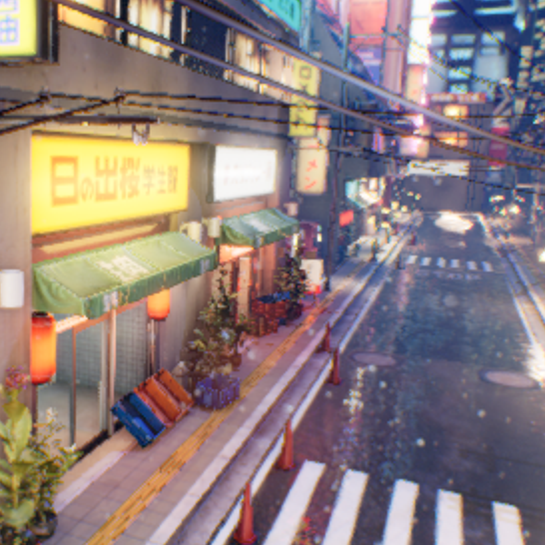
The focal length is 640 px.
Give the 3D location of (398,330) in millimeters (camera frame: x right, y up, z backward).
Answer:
(3799, -1839, -21567)

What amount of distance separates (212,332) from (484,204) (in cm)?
6602

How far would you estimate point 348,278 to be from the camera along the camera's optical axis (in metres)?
29.1

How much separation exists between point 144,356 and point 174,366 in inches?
40.7

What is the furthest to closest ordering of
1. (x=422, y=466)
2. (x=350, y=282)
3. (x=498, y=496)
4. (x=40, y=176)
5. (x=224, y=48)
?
1. (x=350, y=282)
2. (x=224, y=48)
3. (x=422, y=466)
4. (x=498, y=496)
5. (x=40, y=176)

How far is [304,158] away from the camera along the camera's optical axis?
28.8 m

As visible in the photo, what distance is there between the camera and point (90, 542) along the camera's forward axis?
821 centimetres

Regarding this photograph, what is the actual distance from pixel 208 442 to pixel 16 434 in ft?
15.7

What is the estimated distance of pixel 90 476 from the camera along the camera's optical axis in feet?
32.4

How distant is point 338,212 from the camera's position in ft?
107

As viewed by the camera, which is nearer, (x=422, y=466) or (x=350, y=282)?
(x=422, y=466)

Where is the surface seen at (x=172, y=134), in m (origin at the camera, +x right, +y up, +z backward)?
(-1.94, 2.61, -11.91)

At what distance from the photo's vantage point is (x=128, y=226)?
11.6 meters

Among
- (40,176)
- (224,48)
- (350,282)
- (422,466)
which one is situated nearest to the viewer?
(40,176)

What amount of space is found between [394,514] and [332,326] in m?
10.7

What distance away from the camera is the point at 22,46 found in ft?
20.7

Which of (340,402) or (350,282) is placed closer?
(340,402)

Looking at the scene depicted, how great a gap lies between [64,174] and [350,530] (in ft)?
21.7

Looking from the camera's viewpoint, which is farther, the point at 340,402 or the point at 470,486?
the point at 340,402

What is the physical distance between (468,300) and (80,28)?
21.5 m

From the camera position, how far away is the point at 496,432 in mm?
13994

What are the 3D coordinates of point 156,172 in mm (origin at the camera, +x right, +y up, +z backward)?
(-2208, 1864, -11679)

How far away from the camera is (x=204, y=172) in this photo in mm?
14559
